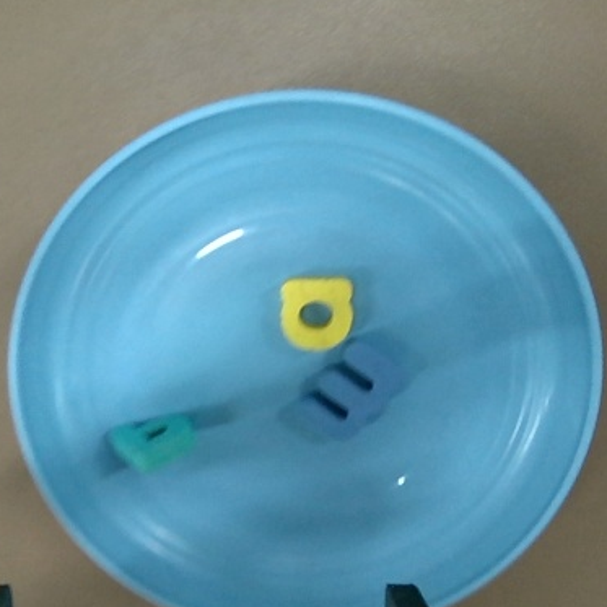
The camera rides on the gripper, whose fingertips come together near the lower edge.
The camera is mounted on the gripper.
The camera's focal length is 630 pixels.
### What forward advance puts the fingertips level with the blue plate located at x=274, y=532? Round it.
0.08 meters

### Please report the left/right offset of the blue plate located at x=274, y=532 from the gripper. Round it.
Right 0.02 meters

